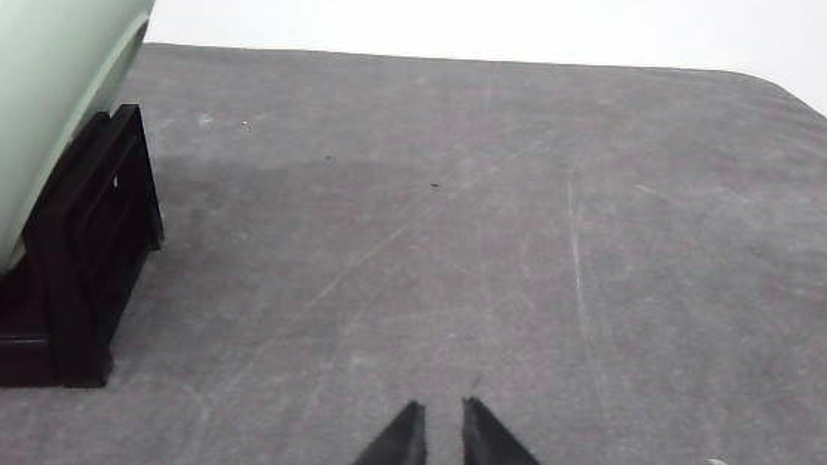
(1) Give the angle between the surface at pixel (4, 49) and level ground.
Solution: Approx. 76°.
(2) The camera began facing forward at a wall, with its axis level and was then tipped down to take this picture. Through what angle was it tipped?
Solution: Approx. 31°.
